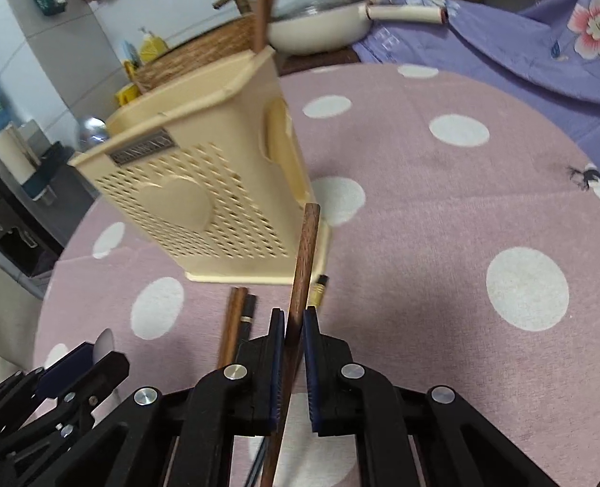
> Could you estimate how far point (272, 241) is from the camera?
18.6 centimetres
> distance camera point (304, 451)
14.5 centimetres
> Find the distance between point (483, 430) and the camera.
5.1 centimetres
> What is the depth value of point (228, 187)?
14.7 centimetres
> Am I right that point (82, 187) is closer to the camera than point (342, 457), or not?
No
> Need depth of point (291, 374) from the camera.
12.1 centimetres
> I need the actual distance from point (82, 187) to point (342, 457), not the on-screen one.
108.7 centimetres
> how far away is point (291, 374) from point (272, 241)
8.9 centimetres
